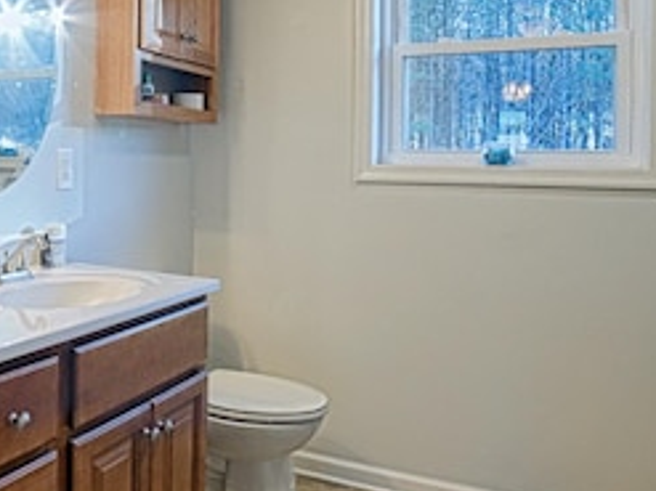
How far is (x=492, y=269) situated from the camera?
259 centimetres

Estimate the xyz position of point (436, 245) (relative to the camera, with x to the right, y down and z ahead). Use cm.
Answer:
(34, -1, 262)

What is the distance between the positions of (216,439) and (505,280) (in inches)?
43.0

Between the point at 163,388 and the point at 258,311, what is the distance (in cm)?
114

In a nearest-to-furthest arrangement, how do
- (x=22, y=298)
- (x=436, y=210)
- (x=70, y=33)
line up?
(x=22, y=298), (x=70, y=33), (x=436, y=210)

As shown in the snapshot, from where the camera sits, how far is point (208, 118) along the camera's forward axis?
2.56 meters

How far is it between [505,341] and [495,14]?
111 cm

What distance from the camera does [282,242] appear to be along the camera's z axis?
2.78 metres

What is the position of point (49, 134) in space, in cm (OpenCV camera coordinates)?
(-82, -33, 196)

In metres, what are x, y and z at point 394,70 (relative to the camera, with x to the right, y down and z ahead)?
(0.22, -0.65, 2.73)

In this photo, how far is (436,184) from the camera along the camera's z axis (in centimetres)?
260

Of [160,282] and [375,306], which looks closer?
[160,282]

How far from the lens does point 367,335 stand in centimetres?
272

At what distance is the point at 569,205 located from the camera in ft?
8.24

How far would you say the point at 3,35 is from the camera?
177cm

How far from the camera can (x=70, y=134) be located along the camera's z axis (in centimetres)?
205

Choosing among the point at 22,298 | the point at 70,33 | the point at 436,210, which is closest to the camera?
the point at 22,298

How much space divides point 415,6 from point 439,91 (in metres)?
0.33

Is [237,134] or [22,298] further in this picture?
[237,134]

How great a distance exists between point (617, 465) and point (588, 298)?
1.69ft

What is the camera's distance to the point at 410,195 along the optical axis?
2.63 m

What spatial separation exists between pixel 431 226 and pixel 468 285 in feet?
0.74
